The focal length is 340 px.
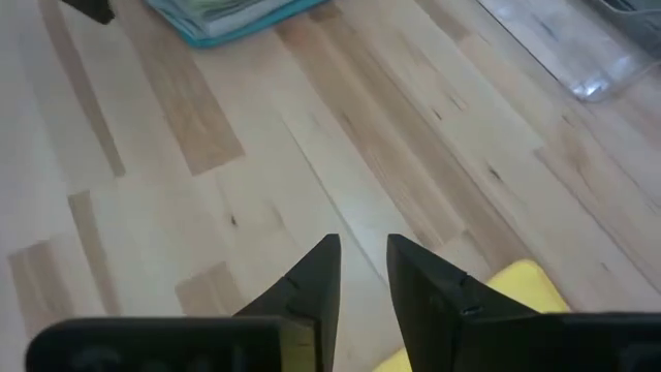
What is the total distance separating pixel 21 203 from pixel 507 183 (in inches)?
15.47

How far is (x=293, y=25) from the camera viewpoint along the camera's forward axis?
356mm

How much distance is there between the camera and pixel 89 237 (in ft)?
0.79

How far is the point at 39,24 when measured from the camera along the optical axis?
315mm

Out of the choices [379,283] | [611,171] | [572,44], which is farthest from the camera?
[572,44]

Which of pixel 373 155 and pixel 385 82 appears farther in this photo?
pixel 385 82

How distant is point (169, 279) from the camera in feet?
0.77

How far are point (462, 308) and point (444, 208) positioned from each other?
0.774 ft

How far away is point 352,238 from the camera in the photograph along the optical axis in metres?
0.26

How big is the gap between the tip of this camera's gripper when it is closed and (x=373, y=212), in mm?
168

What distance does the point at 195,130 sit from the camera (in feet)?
0.94

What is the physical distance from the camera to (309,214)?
26.8 cm

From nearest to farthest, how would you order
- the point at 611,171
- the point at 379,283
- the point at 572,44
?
the point at 379,283
the point at 611,171
the point at 572,44

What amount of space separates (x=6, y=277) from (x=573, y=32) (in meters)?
0.60

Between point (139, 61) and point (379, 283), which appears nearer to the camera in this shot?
point (379, 283)

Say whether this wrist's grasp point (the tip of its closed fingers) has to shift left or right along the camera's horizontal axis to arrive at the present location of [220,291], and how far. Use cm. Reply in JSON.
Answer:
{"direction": "left", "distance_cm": 8.9}

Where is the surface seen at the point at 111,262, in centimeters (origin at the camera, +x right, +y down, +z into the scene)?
(-15.6, 5.3, 23.4)

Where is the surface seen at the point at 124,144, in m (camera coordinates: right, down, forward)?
(-0.171, -0.035, 0.274)

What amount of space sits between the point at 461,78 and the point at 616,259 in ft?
0.71

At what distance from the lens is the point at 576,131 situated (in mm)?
340

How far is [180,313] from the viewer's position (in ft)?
0.74

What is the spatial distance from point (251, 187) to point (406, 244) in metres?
0.20

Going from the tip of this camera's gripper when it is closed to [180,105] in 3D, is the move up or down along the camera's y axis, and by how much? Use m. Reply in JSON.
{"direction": "up", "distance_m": 0.091}

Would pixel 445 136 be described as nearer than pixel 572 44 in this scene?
Yes

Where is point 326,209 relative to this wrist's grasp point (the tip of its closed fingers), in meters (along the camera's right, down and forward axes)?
(-0.015, -0.001, 0.162)

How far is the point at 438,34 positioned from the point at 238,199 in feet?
0.95

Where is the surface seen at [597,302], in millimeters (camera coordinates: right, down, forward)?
(212, 92, 265)
